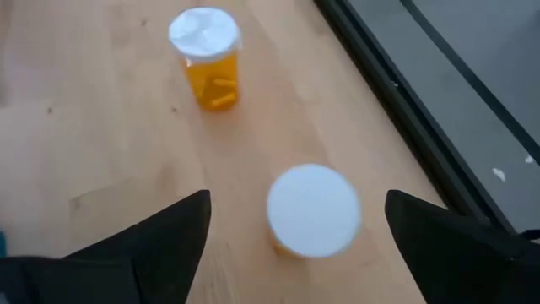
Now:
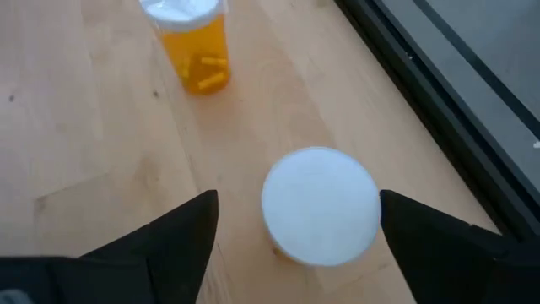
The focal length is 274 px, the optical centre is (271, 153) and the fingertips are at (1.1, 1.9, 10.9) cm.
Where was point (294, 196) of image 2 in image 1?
[293, 203]
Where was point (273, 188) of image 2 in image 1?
[278, 197]
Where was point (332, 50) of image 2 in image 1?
[330, 76]
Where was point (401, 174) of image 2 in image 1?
[382, 183]
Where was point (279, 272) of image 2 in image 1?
[278, 266]
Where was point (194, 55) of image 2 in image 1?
[211, 80]
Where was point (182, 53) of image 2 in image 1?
[201, 78]
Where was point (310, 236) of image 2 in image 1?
[304, 232]
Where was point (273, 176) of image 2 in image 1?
[277, 187]
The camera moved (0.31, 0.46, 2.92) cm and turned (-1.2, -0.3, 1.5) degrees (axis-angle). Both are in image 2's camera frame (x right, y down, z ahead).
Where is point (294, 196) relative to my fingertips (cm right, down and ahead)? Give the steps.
Same point in image 1: (293, 203)
Lens distortion: small
Corrected for the turn = (293, 203) rotated by (1.2, 0.3, -1.5) degrees = (296, 197)
Disparity in x = 296 − 294 = 2 px, too small to triangulate
Depth by eye ≈ 10.1 cm
Right of the camera = (x − centre x) × depth / focal length = (294 − 271) × 10.1 / 274 = 0.8 cm
Down from the camera = (y − centre y) × depth / focal length = (196 − 153) × 10.1 / 274 = 1.6 cm
From the fingertips = (right, down, depth) − fingertips = (0.8, 1.6, 10.1) − (1.1, 1.9, 10.9) = (-0.3, -0.3, -0.8) cm
Between the fingers? yes
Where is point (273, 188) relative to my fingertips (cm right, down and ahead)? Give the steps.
Same point in image 1: (278, 197)
Lens distortion: small
Corrected for the turn = (278, 197) rotated by (1.2, 0.3, -1.5) degrees = (280, 191)
Disparity in x = 280 − 273 = 7 px, too small to triangulate
Depth by eye ≈ 10.2 cm
Right of the camera = (x − centre x) × depth / focal length = (273 − 271) × 10.2 / 274 = 0.1 cm
Down from the camera = (y − centre y) × depth / focal length = (188 − 153) × 10.2 / 274 = 1.3 cm
From the fingertips = (right, down, depth) − fingertips = (0.1, 1.3, 10.2) − (1.1, 1.9, 10.9) = (-1.0, -0.6, -0.7) cm
Between the fingers? yes
